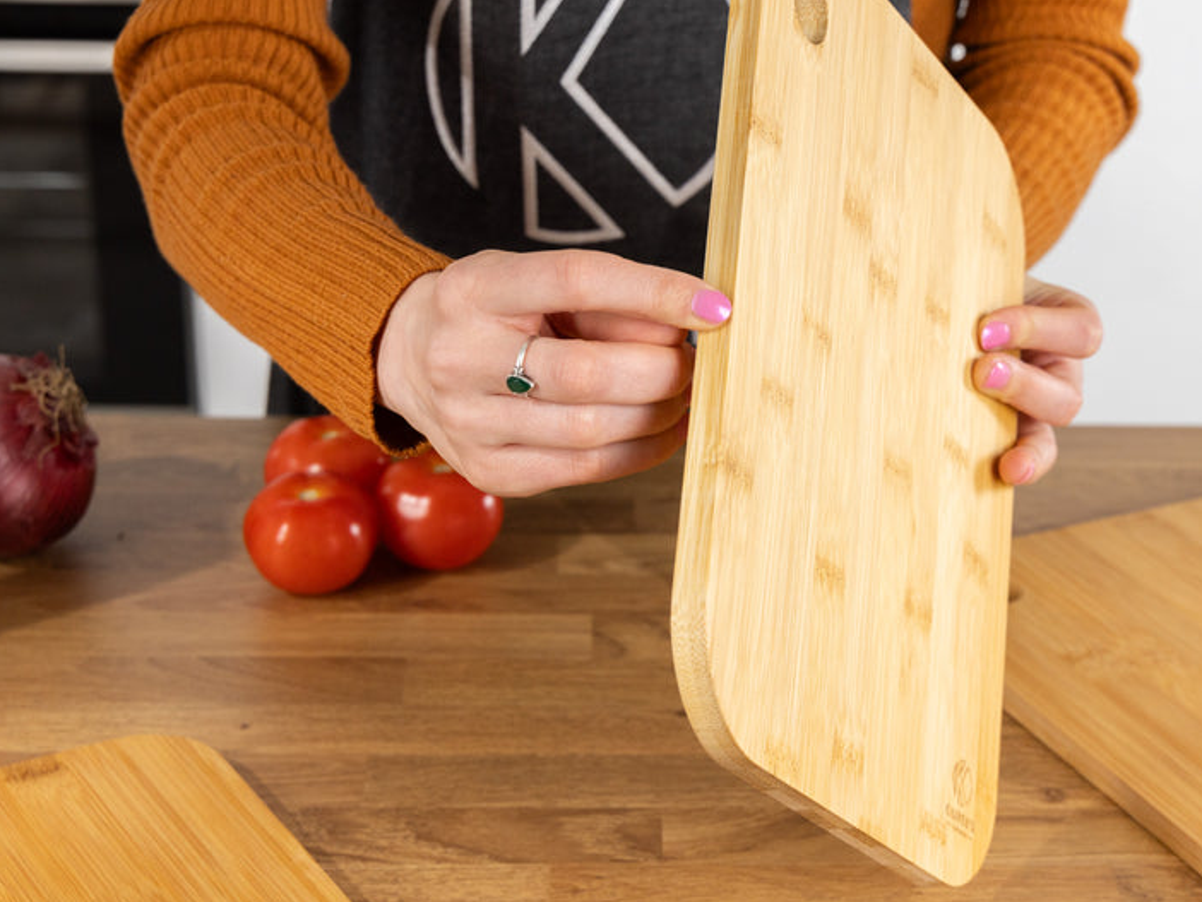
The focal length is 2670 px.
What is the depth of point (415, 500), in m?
1.20
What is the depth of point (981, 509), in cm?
109.1
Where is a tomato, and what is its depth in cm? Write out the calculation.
Position in the image: (310, 533)
Edge pixels: (247, 534), (377, 529)
Span in pixels = √((377 - 247)² + (534 - 529)²) = 130 px
Physical span ≈ 5.8 cm
Distance = focal length × physical span / span in pixels = 2670 × 5.8 / 130 = 119.1 cm
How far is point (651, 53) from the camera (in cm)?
134.8
